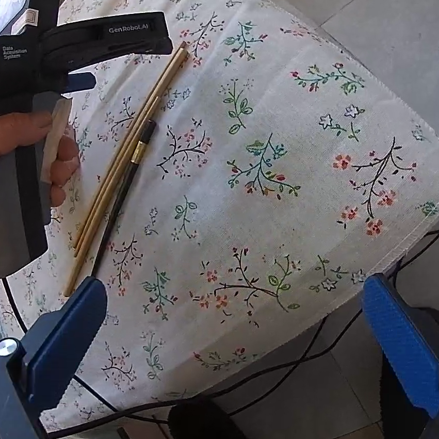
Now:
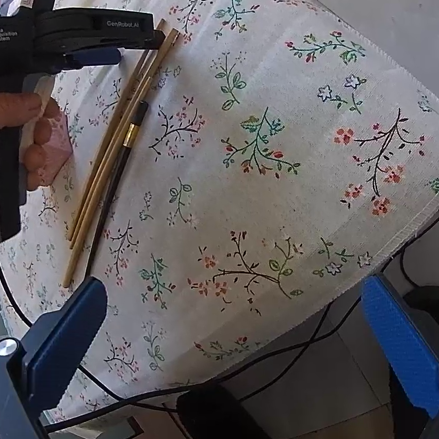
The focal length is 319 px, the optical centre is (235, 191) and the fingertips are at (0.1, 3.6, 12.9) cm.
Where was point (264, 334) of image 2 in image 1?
[261, 345]
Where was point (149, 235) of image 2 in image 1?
[153, 249]
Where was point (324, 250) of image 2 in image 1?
[320, 267]
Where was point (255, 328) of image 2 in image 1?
[253, 340]
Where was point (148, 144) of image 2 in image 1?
[156, 162]
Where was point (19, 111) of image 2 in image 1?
[30, 129]
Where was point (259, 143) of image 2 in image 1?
[263, 166]
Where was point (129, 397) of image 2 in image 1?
[123, 409]
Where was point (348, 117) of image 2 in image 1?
[346, 144]
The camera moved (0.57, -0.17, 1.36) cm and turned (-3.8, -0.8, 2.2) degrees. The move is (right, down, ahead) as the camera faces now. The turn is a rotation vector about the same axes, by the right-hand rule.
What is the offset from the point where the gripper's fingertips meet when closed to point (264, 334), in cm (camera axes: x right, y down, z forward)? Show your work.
Match in image 1: (261, 345)
Lens distortion: too large to triangulate
Depth by eye: about 19.6 cm
Right of the camera: about 1.9 cm
Down from the camera: about 9.4 cm
Offset = (right, down, depth) - fingertips = (1.9, 9.4, 19.6) - (0.1, 3.6, 12.9) = (1.8, 5.8, 6.7) cm
Between the fingers? no
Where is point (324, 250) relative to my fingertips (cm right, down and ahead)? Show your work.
Match in image 1: (320, 267)
Lens distortion: small
Without the rotation = (320, 267) rotated by (3.8, 0.8, -2.2) degrees = (326, 242)
Disparity in y = 242 - 250 = -8 px, too small to triangulate
Depth by eye: about 17.2 cm
Right of the camera: about 5.0 cm
Down from the camera: about 3.3 cm
Offset = (right, down, depth) - fingertips = (5.0, 3.3, 17.2) - (0.1, 3.6, 12.9) = (4.9, -0.3, 4.3) cm
Between the fingers? no
